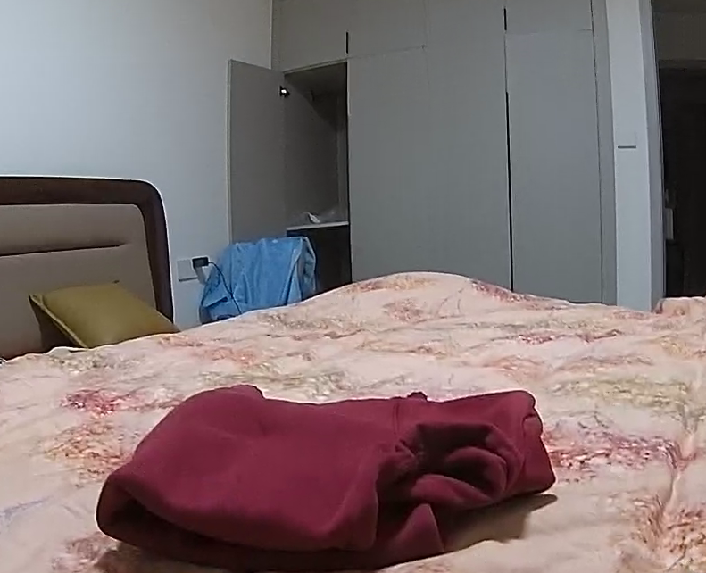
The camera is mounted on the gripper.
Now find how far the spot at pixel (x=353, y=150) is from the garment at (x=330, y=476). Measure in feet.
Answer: 10.2 feet
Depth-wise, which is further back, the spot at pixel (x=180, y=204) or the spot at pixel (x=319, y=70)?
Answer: the spot at pixel (x=319, y=70)
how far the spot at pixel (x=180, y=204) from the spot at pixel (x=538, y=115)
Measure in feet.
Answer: 5.5 feet
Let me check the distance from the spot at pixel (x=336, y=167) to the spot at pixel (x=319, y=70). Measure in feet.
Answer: 2.4 feet
